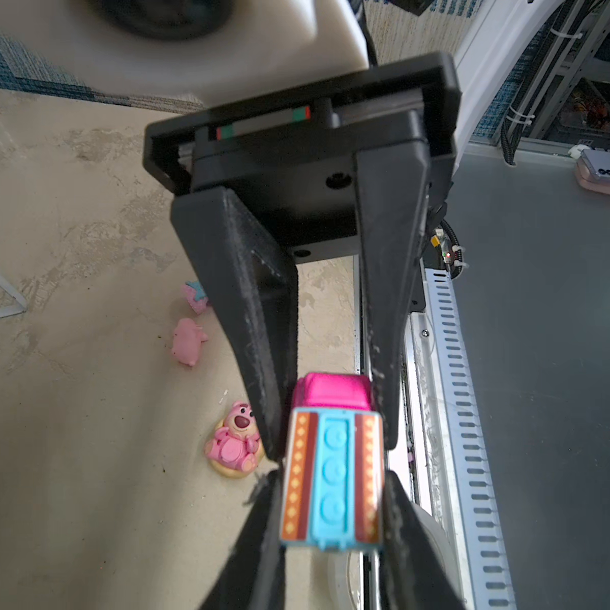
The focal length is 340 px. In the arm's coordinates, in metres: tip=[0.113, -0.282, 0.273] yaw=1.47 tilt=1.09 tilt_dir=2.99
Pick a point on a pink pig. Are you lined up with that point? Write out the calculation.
Pink pig: pixel (187, 341)
Where the gripper would land if lowered straight down: (336, 491)
Gap right in the picture ≈ -0.136 m
Gap up in the picture ≈ 0.161 m
Picture right, in the arm's axes = (cos(yaw), sin(yaw)) = (cos(1.47), sin(1.47)) = (0.101, 0.995)
Picture up, in the arm's axes = (-sin(yaw), cos(yaw)) = (-0.995, 0.101)
Move = gap right · picture right + gap up · picture up = -0.136 · (0.101, 0.995) + 0.161 · (-0.995, 0.101) = (-0.174, -0.119) m
New position = tip + move = (0.113, -0.282) + (-0.174, -0.119) = (-0.061, -0.401) m
Length of the move = √((-0.174)² + (-0.119)²) = 0.211 m
Lined up (within 0.02 m)? 0.211 ≥ 0.02, so no
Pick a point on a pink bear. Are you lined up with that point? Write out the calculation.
Pink bear: pixel (234, 441)
Where the gripper would land if lowered straight down: (336, 491)
Gap right in the picture ≈ -0.072 m
Gap up in the picture ≈ 0.067 m
Picture right, in the arm's axes = (cos(yaw), sin(yaw)) = (cos(1.47), sin(1.47)) = (0.101, 0.995)
Picture up, in the arm's axes = (-sin(yaw), cos(yaw)) = (-0.995, 0.101)
Move = gap right · picture right + gap up · picture up = -0.072 · (0.101, 0.995) + 0.067 · (-0.995, 0.101) = (-0.074, -0.065) m
New position = tip + move = (0.113, -0.282) + (-0.074, -0.065) = (0.039, -0.347) m
Length of the move = √((-0.074)² + (-0.065)²) = 0.098 m
Lined up (within 0.02 m)? 0.098 ≥ 0.02, so no
